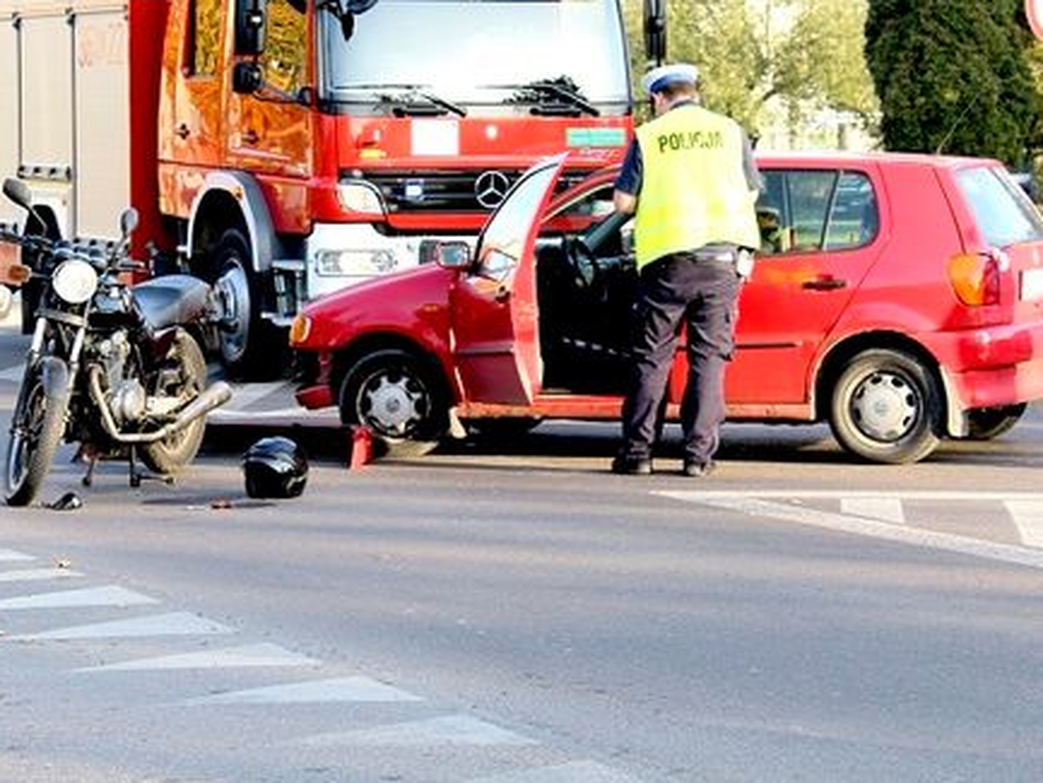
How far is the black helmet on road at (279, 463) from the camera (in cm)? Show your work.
Edge pixels: (242, 467), (309, 467)
Physical size ~ 28.9 cm
Size in pixels = 309 - 242 = 67 px
Focal length ~ 2980 px
Depth = focal length * physical size / size in pixels = 2980 * 28.9 / 67 = 1285.4 cm
